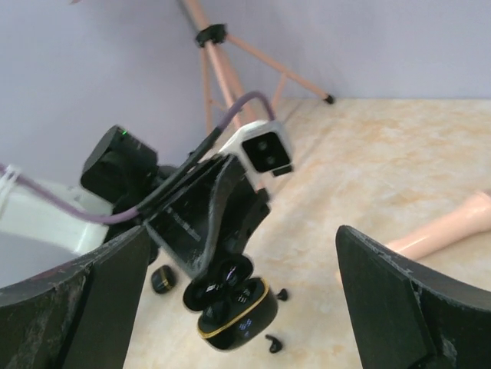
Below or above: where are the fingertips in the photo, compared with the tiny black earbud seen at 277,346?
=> above
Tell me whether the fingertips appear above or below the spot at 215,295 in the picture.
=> above
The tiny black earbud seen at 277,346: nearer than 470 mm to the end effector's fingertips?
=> yes
